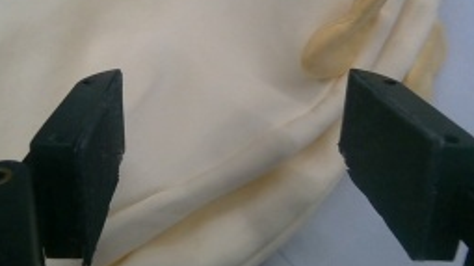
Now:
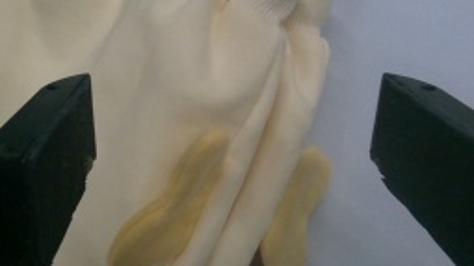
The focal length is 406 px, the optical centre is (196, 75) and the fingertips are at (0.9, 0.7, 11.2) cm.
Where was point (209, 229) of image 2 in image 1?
[367, 56]
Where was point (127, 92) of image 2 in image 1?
out of view
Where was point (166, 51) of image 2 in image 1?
out of view
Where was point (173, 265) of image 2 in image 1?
[337, 83]
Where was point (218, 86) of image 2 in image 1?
out of view
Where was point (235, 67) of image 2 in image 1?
out of view
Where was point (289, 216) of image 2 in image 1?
[425, 64]
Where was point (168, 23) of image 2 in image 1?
out of view
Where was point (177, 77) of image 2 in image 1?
out of view
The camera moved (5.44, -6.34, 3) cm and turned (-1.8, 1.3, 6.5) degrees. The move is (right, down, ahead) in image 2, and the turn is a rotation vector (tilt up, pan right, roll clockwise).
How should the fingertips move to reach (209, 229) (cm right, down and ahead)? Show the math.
Match in image 1: (367, 56)
Lens distortion: small
Corrected for the turn = (367, 56) rotated by (1.8, -1.3, -6.5) degrees = (353, 25)
Shift in y = 25 - 229 = -204 px
Pixels from centre = 25 - 75 = -50 px
Depth = (focal length * move down - pixels from centre * move ahead) / shift = (406 * (-6.34) - (-50) * 3) / (-204) = (-2574.04 - (-150)) / (-204) = -2424.04 / (-204) = 11.9 cm
Right of the camera = (x - centre x) * depth / focal length = (209 - 196) * 11.9 / 406 = 0.4 cm
Down from the camera = (y - centre y) * depth / focal length = (229 - 75) * 11.9 / 406 = 4.5 cm
Offset = (right, down, depth) - fingertips = (0.4, 4.5, 11.9) - (0.9, 0.7, 11.2) = (-0.5, 3.8, 0.7) cm
Between the fingers? no
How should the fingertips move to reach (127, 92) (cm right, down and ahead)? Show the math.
Match in image 1: out of view, so can't triangulate
Depth ~ 13.4 cm
Right of the camera = (x - centre x) * depth / focal length = (127 - 196) * 13.4 / 406 = -2.3 cm
Down from the camera = (y - centre y) * depth / focal length = (92 - 75) * 13.4 / 406 = 0.6 cm
Offset = (right, down, depth) - fingertips = (-2.3, 0.6, 13.4) - (0.9, 0.7, 11.2) = (-3.2, -0.1, 2.2) cm
Between the fingers? no
